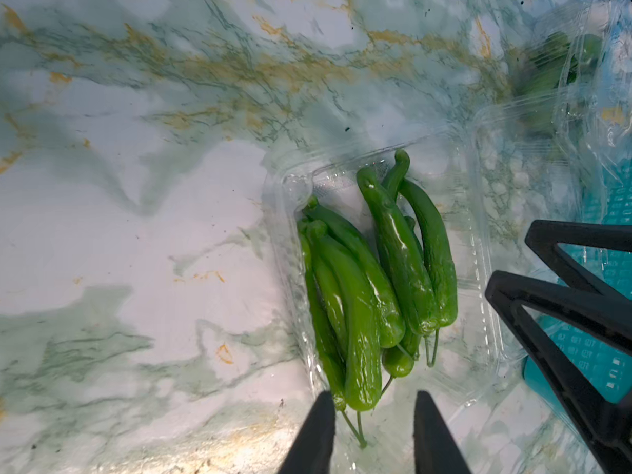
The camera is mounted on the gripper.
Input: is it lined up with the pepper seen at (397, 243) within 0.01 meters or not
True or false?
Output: False
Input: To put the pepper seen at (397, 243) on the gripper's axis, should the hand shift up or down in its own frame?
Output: Down
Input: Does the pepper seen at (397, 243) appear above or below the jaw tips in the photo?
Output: Above
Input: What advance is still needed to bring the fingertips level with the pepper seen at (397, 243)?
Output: 0.120 meters
